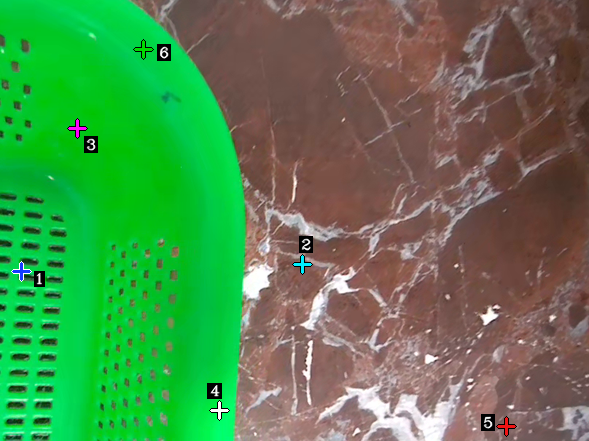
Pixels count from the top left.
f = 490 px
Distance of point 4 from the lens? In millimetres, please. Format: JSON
{"result_mm": 144}
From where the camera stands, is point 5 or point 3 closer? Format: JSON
{"result": "point 3"}
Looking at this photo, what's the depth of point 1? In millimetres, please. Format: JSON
{"result_mm": 201}
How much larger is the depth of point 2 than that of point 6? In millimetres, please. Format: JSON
{"result_mm": 129}
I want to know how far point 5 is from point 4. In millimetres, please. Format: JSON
{"result_mm": 247}
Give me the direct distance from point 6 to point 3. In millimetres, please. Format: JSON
{"result_mm": 56}
